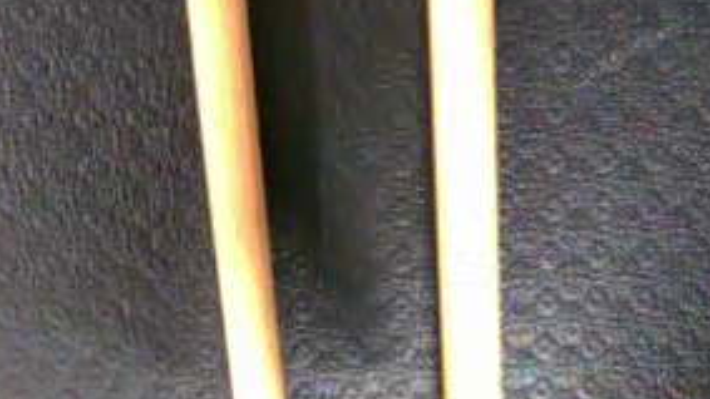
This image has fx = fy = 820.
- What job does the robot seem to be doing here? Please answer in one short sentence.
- It isn't clear from this view what task is under way.
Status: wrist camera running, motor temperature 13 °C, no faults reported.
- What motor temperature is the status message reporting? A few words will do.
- 13 °C
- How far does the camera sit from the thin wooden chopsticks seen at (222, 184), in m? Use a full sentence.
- The camera sees the thin wooden chopsticks seen at (222, 184) at a depth of 0.098 m.
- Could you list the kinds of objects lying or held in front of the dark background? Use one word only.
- Sticks
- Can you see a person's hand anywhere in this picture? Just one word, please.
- No
